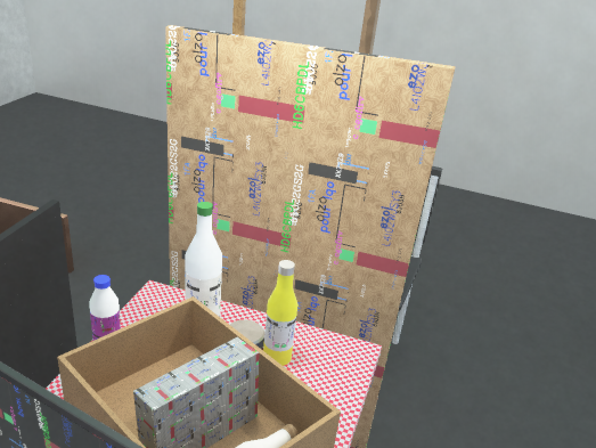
What's the depth of the spot at pixel 130,446 in this frame? Tell me briefly. Estimated at 0.477m.
Is the box at pixel 198,402 nearer than 0.7m to the camera or not? No
the depth at the bottle at pixel 204,262? Tell me briefly. About 1.232m from the camera.
Checking: how far is the bottle at pixel 204,262 from the box at pixel 198,402? Tell me briefly. It comes to 0.322m.
depth of the spot at pixel 228,396
Tell me briefly. About 1.045m from the camera.
Depth to the spot at pixel 146,433, please. Tell me briefly. Maybe 0.970m.
From the camera, how far is the spot at pixel 210,420? Tell me briefly. Close to 1.032m.
What's the camera depth reading for the spot at pixel 207,247? Tell me briefly. Roughly 1.231m.
